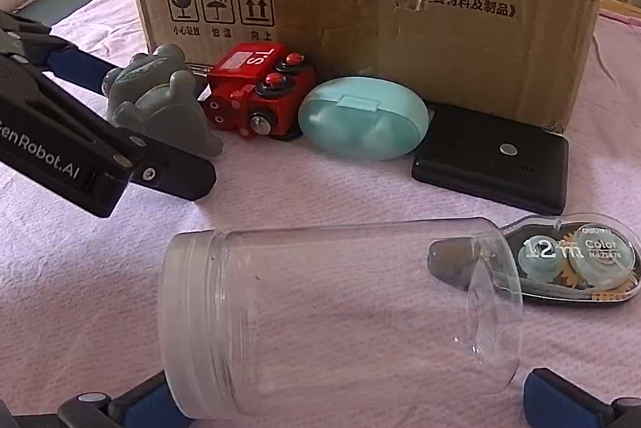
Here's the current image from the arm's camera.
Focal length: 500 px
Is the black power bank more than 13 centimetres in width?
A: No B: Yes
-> A
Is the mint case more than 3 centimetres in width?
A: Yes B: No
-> A
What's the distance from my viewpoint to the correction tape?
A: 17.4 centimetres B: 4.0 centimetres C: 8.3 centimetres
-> A
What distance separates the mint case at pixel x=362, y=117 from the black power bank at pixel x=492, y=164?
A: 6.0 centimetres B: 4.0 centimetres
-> A
